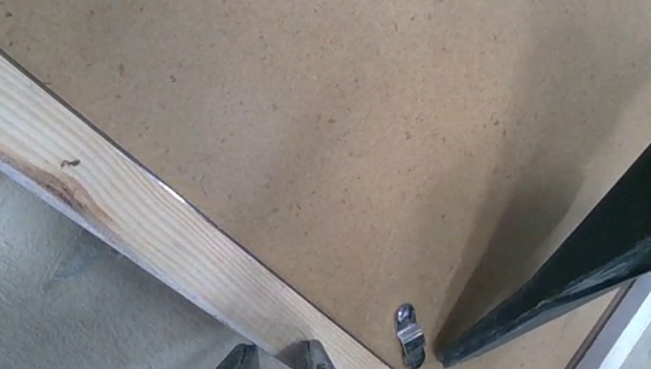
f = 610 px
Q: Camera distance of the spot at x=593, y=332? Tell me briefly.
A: 23.9 centimeters from the camera.
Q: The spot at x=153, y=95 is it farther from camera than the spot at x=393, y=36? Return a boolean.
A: false
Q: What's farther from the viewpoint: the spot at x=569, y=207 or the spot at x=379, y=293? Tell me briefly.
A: The spot at x=569, y=207.
